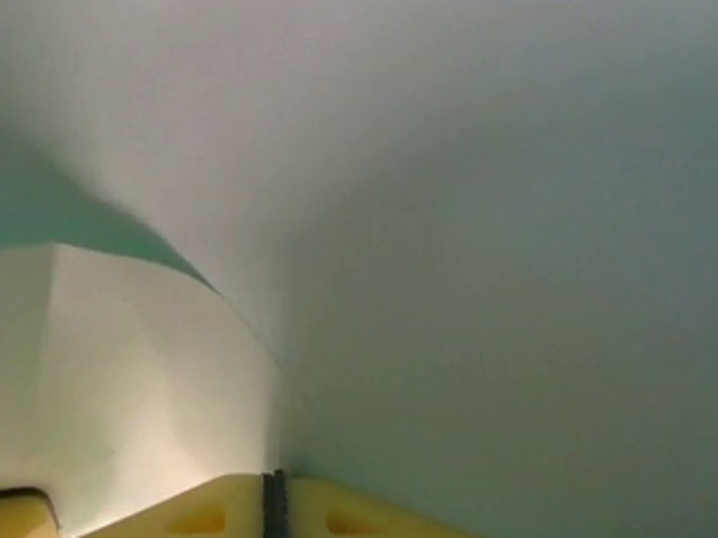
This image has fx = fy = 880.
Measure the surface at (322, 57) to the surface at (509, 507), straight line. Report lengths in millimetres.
40 millimetres.
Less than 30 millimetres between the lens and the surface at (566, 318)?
No.
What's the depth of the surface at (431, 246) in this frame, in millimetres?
72 millimetres.
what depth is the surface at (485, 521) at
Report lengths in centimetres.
7.9 centimetres.
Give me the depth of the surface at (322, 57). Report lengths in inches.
2.9 inches.
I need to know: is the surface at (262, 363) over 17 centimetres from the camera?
No.
